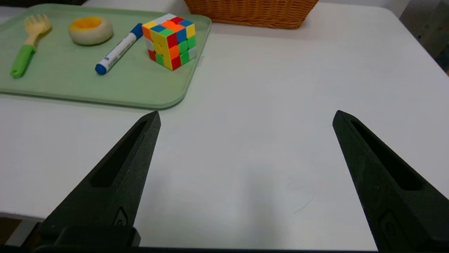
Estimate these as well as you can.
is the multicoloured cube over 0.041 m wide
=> yes
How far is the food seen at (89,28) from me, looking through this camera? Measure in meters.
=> 0.374
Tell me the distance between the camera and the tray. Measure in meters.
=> 0.324
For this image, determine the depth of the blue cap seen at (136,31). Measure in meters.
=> 0.399
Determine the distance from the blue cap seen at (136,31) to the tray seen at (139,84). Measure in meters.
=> 0.137
